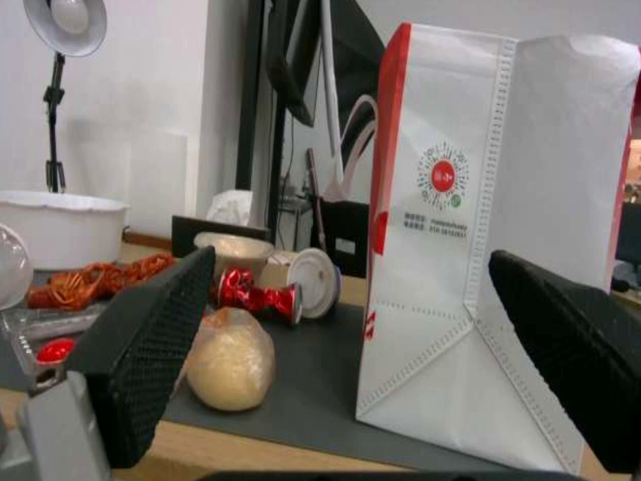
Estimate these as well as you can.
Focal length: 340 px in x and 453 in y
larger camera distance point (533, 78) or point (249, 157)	Point (249, 157)
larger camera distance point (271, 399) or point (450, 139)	Point (271, 399)
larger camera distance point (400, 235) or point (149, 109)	Point (149, 109)
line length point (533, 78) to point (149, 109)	89.0 cm
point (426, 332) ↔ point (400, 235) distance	6.8 cm
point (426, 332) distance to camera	29.2 cm
